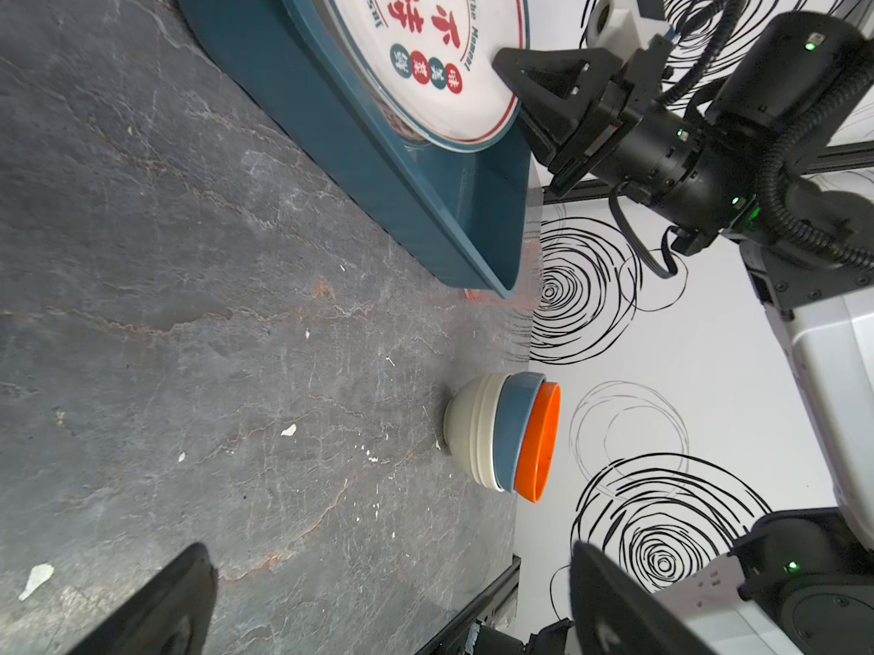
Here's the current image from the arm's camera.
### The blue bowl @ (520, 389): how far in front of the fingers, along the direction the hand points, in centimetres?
25.0 cm

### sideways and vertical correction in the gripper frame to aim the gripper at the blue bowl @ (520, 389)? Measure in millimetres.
125 mm right, then 122 mm down

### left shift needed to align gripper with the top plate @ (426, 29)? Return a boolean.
false

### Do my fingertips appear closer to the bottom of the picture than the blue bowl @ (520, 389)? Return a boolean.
true

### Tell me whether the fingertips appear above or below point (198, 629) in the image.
above

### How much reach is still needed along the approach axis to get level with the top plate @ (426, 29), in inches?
9.9 in

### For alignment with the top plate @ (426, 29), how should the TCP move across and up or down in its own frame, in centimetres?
2.6 cm right, then 14.0 cm up

